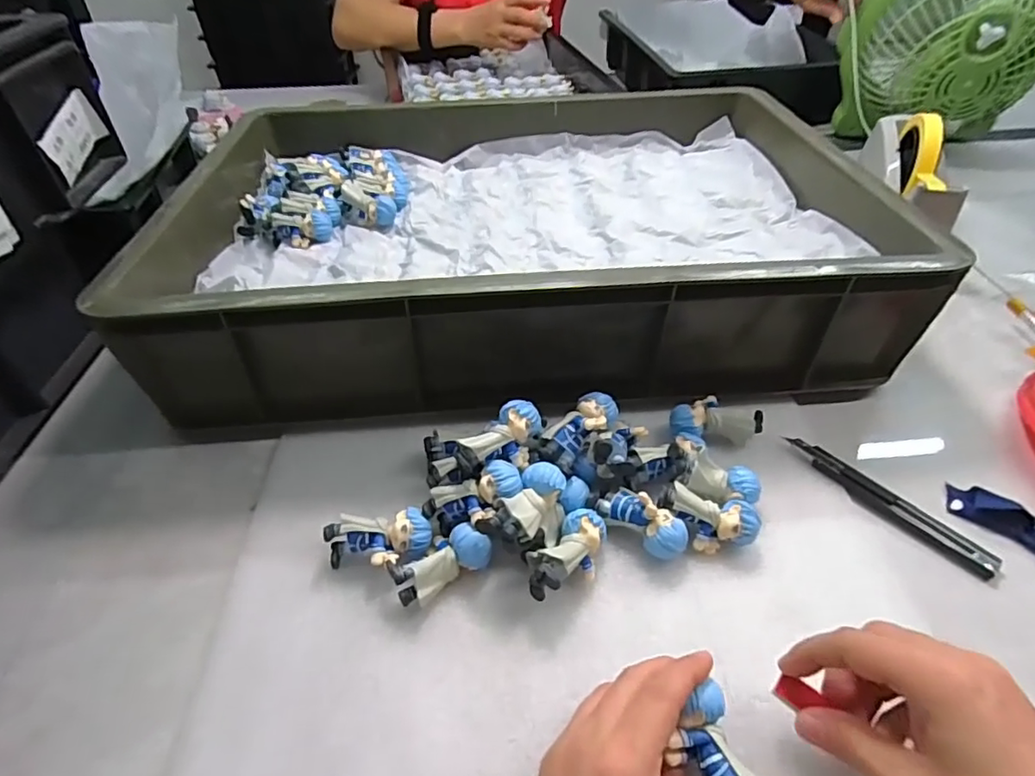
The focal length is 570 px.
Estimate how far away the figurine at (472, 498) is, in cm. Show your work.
Edge pixels: (423, 513), (519, 471)
Real size ≈ 6.5 cm
Size in the image = √((519 - 423)² + (513 - 471)²) = 105 px
Depth = focal length · real size / size in the image = 570 · 6.5 / 105 = 35.3 cm
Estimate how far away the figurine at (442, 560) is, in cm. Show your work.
Edge pixels: (397, 593), (489, 536)
Real size ≈ 6.5 cm
Size in the image = √((489 - 397)² + (593 - 536)²) = 108 px
Depth = focal length · real size / size in the image = 570 · 6.5 / 108 = 34.3 cm
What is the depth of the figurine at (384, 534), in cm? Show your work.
Edge pixels: (324, 541), (433, 530)
Real size ≈ 6.8 cm
Size in the image = √((433 - 324)² + (541 - 530)²) = 110 px
Depth = focal length · real size / size in the image = 570 · 6.8 / 110 = 35.2 cm
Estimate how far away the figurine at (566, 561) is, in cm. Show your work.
Edge pixels: (529, 592), (604, 521)
Real size ≈ 6.2 cm
Size in the image = √((604 - 529)² + (592 - 521)²) = 103 px
Depth = focal length · real size / size in the image = 570 · 6.2 / 103 = 34.3 cm
